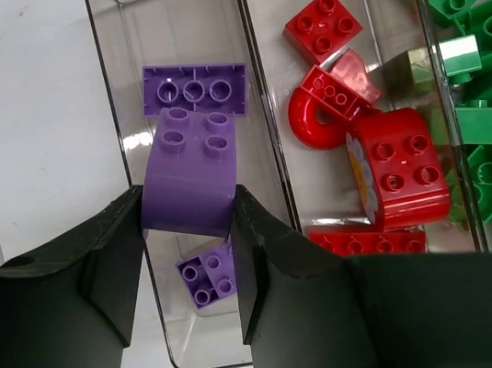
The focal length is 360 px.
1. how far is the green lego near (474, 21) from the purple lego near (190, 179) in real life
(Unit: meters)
0.185 m
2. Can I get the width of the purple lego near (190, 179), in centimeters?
3.1 cm
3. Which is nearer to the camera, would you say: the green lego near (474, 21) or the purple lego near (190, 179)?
the purple lego
